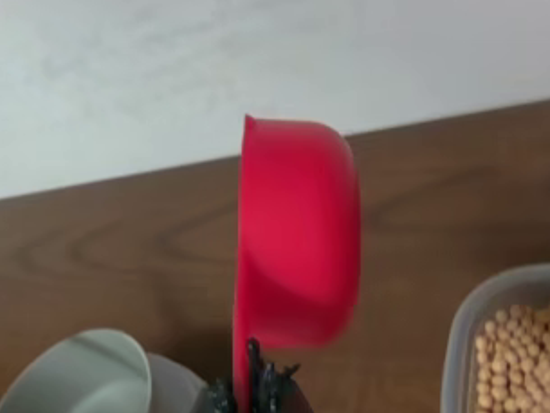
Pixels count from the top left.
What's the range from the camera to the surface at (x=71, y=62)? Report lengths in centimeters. around 55.0 cm
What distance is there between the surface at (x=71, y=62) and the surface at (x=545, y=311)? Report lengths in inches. around 18.1 in
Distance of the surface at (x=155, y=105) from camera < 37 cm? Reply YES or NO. NO
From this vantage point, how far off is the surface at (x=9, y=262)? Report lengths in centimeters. around 62.9 cm
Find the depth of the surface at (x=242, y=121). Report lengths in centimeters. around 55.5 cm
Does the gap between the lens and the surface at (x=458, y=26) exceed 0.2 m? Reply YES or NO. YES
